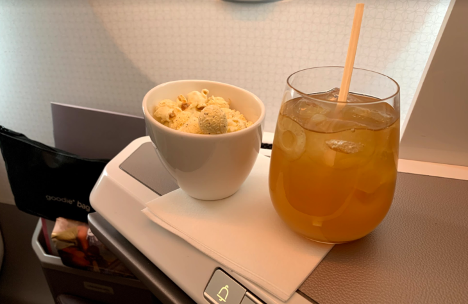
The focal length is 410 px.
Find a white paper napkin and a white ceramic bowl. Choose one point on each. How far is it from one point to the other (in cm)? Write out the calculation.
White paper napkin: pixel (243, 233), depth ≈ 28.6 cm
White ceramic bowl: pixel (207, 151), depth ≈ 27.4 cm
Gap in the image plane ≈ 6.2 cm
Depth gap = 28.6 - 27.4 = 1.2 cm
Distance = sqrt(gap in the image plane^2 + depth gap^2) = sqrt(6.2^2 + 1.2^2) = 6.3 cm
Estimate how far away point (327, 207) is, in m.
0.25
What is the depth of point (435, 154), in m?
0.40
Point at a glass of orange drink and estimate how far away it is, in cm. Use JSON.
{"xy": [336, 154], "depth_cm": 23.9}
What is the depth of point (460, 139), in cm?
39.1
